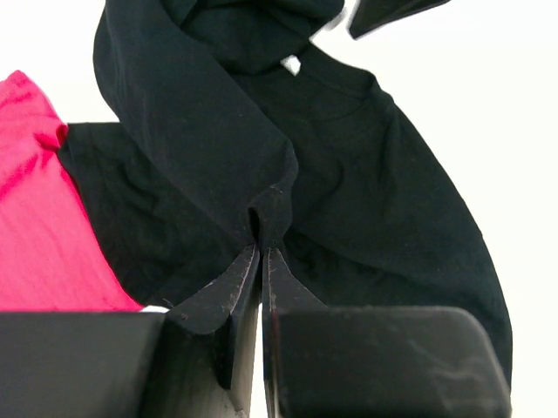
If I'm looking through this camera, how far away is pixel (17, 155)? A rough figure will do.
About 30 cm
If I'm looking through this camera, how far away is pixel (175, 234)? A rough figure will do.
About 31 cm
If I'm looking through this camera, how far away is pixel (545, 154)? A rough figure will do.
About 33 cm
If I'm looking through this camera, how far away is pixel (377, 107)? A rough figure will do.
About 32 cm
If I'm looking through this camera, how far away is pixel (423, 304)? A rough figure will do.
About 30 cm
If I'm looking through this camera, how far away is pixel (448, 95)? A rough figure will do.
About 33 cm
